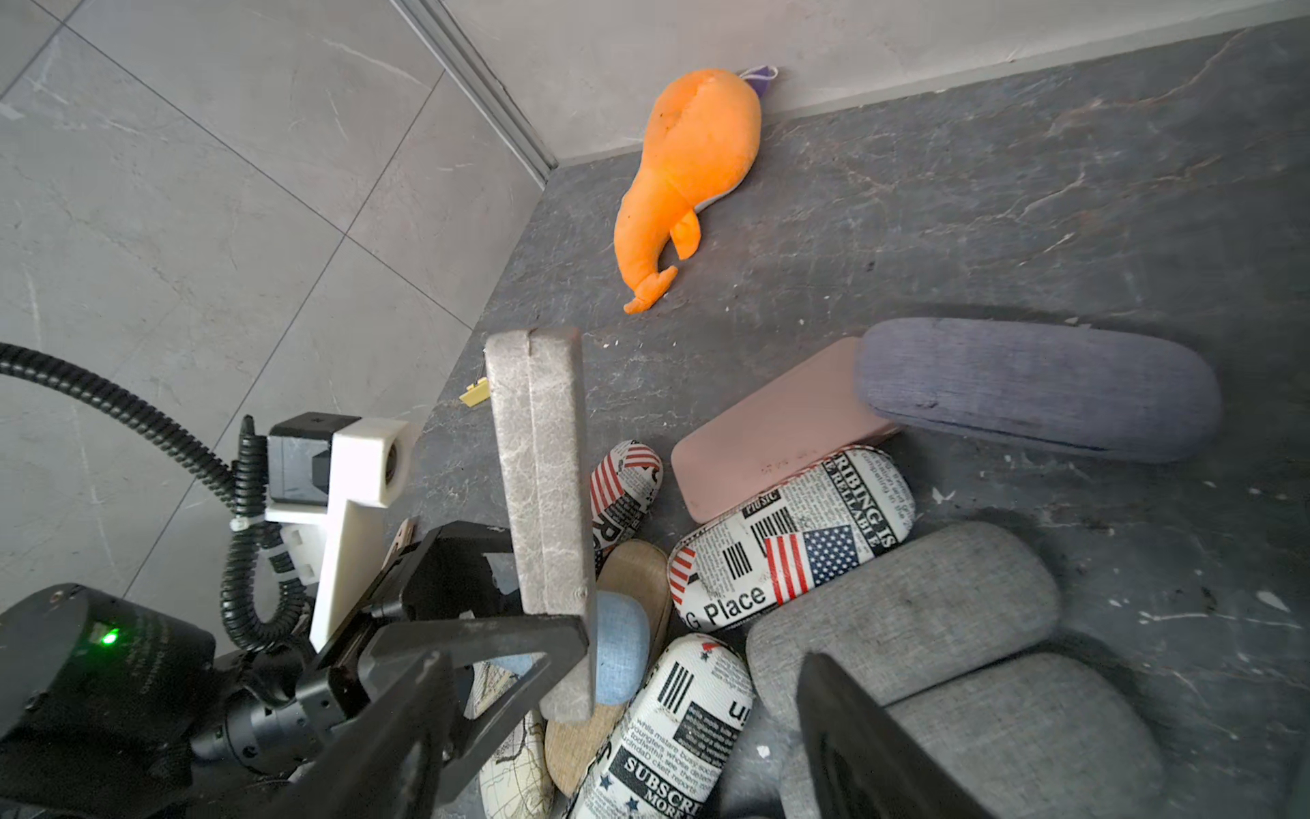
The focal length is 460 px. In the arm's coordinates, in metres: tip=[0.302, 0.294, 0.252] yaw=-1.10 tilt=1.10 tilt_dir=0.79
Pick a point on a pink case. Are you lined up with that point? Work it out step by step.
Pink case: at (802, 416)
Where the gripper would land if lowered vertically: (842, 699)
Offset right in the picture ≈ 0.015 m (measured in the arm's xy plane; from this camera angle, the point appears left of the landing spot)
Offset up in the picture ≈ 0.156 m
Picture right, in the arm's axes = (cos(yaw), sin(yaw)) = (cos(-1.10), sin(-1.10)) = (0.454, -0.891)
Picture up, in the arm's axes = (-sin(yaw), cos(yaw)) = (0.891, 0.454)
Move = offset right · picture right + offset up · picture up = 0.015 · (0.454, -0.891) + 0.156 · (0.891, 0.454) = (0.146, 0.057) m
New position = tip + move = (0.302, 0.294) + (0.146, 0.057) = (0.448, 0.351) m
Distance to move = √(0.146² + 0.057²) = 0.157 m
Lined up (within 0.02 m)? 0.157 ≥ 0.02, so no
